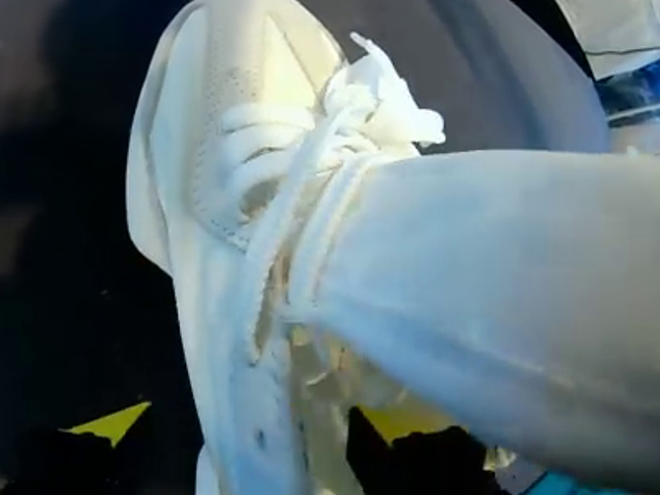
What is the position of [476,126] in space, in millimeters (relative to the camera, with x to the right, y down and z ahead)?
(122, -98, 255)

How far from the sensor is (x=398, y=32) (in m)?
0.23

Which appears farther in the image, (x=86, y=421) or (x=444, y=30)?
(x=444, y=30)

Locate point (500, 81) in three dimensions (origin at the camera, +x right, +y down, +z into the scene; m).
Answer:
(0.179, -0.165, 0.293)

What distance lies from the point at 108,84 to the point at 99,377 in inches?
5.42

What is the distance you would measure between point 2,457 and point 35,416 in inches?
1.40

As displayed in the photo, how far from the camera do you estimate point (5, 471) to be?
0.09 m

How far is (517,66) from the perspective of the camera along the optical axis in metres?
0.33

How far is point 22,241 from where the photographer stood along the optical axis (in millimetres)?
106

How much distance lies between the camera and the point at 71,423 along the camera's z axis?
0.355 ft

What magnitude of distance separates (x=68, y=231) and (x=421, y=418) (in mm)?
151

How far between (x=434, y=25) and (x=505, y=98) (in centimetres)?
9.9

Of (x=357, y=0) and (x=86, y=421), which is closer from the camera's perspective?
(x=86, y=421)

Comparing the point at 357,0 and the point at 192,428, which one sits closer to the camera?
the point at 192,428

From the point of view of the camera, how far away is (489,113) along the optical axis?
26.9cm

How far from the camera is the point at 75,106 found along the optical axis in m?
0.12

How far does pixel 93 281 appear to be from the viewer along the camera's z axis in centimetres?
12.1
